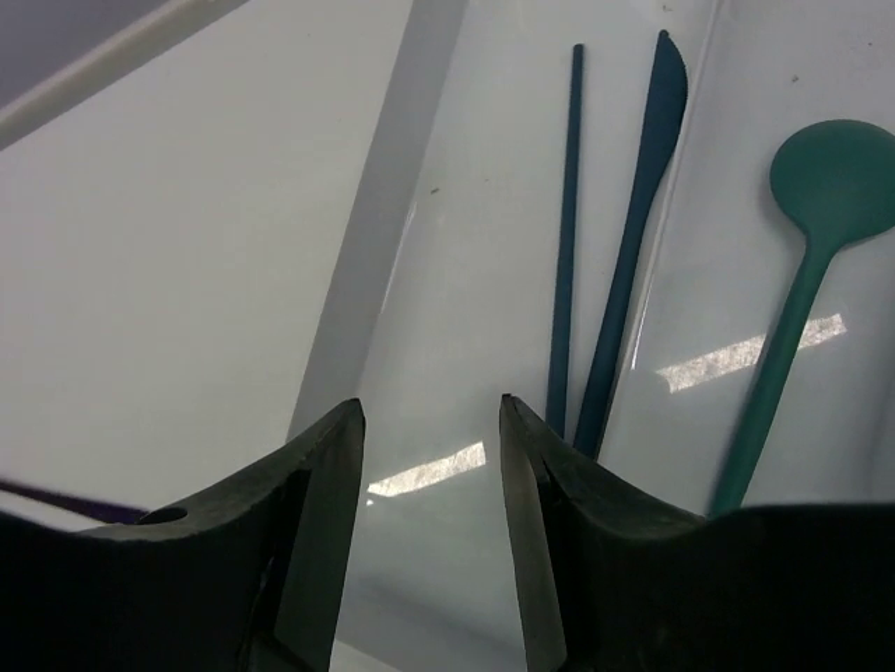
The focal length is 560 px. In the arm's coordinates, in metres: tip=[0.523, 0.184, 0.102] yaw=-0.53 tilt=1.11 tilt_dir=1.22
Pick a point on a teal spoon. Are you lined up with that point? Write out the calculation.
Teal spoon: pixel (834, 168)
Spot straight below the gripper: (492, 423)
Gap right in the picture ~ 0.118 m
Gap up in the picture ~ 0.077 m
Picture right, in the arm's axes = (cos(yaw), sin(yaw)) = (cos(-0.53), sin(-0.53)) = (0.863, -0.506)
Picture up, in the arm's axes = (-sin(yaw), cos(yaw)) = (0.506, 0.863)
Move = gap right * picture right + gap up * picture up = 0.118 * (0.863, -0.506) + 0.077 * (0.506, 0.863) = (0.141, 0.007) m
Goal = tip + move = (0.523, 0.184) + (0.141, 0.007) = (0.664, 0.191) m
Distance to move = sqrt(0.141**2 + 0.007**2) = 0.141 m
Lined up (within 0.02 m)? 0.141 >= 0.02, so no
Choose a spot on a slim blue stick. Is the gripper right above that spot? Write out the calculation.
Slim blue stick: pixel (557, 378)
Spot straight below the gripper: (492, 423)
Gap right in the picture ~ 0.025 m
Gap up in the picture ~ 0.015 m
Picture right, in the arm's axes = (cos(yaw), sin(yaw)) = (cos(-0.53), sin(-0.53)) = (0.863, -0.506)
Picture up, in the arm's axes = (-sin(yaw), cos(yaw)) = (0.506, 0.863)
Move = gap right * picture right + gap up * picture up = 0.025 * (0.863, -0.506) + 0.015 * (0.506, 0.863) = (0.029, 0.000) m
Goal = tip + move = (0.523, 0.184) + (0.029, 0.000) = (0.552, 0.184) m
Distance to move = sqrt(0.029**2 + 0.000**2) = 0.029 m
Lined up (within 0.02 m)? 0.029 >= 0.02, so no
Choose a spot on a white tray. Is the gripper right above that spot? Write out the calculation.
White tray: pixel (793, 63)
Spot straight below the gripper: (492, 423)
Gap right in the picture ~ 0.113 m
Gap up in the picture ~ 0.120 m
Picture right, in the arm's axes = (cos(yaw), sin(yaw)) = (cos(-0.53), sin(-0.53)) = (0.863, -0.506)
Picture up, in the arm's axes = (-sin(yaw), cos(yaw)) = (0.506, 0.863)
Move = gap right * picture right + gap up * picture up = 0.113 * (0.863, -0.506) + 0.120 * (0.506, 0.863) = (0.158, 0.046) m
Goal = tip + move = (0.523, 0.184) + (0.158, 0.046) = (0.681, 0.230) m
Distance to move = sqrt(0.158**2 + 0.046**2) = 0.165 m
Lined up (within 0.02 m)? 0.165 >= 0.02, so no
